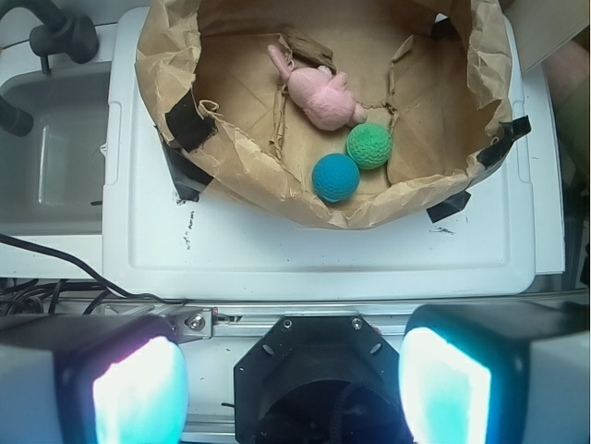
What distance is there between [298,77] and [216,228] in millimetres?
152

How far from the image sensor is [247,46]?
0.952 feet

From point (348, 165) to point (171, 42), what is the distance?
15.9 centimetres

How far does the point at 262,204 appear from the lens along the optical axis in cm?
18.3

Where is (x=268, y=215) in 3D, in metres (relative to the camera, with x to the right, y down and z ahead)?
(-0.012, -0.010, 0.284)

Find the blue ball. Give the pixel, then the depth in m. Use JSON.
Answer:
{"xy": [334, 178], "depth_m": 0.254}

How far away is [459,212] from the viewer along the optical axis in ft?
0.916

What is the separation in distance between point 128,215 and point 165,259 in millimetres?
56

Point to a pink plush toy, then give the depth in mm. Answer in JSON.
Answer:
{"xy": [319, 95], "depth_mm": 254}

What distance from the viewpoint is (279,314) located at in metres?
0.279

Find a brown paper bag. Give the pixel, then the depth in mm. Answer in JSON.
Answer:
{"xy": [278, 190], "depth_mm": 168}

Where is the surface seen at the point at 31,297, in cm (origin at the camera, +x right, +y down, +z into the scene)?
(-25.4, 7.2, 29.2)

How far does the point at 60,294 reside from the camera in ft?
0.952

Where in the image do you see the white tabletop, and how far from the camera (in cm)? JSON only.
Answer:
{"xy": [305, 242], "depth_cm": 28.2}

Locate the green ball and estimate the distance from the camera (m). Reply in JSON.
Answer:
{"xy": [369, 147], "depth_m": 0.252}

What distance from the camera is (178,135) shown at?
0.176 m

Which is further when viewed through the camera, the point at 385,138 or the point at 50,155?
the point at 50,155

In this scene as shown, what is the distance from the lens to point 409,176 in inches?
10.96

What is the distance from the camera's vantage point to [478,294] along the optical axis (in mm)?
274

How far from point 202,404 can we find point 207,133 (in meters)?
0.245
